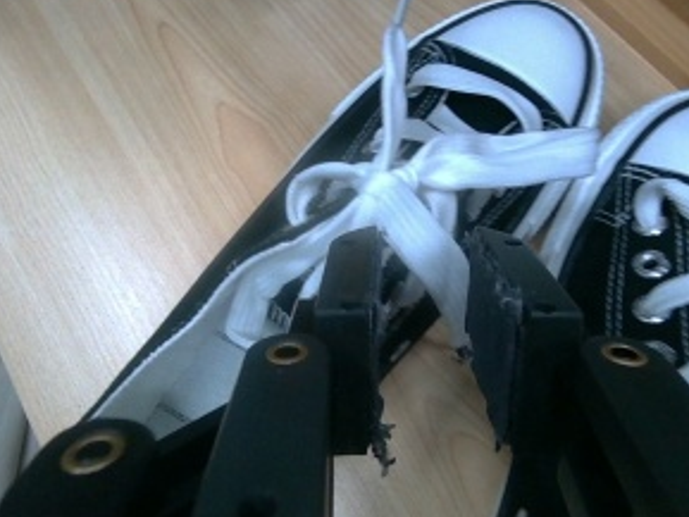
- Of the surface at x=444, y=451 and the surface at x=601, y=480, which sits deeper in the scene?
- The surface at x=444, y=451
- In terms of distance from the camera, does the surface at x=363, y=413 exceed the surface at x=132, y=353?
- No
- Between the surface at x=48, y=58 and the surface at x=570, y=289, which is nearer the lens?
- The surface at x=570, y=289
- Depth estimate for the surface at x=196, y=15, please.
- 258 mm
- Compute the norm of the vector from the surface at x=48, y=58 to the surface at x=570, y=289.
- 257 mm
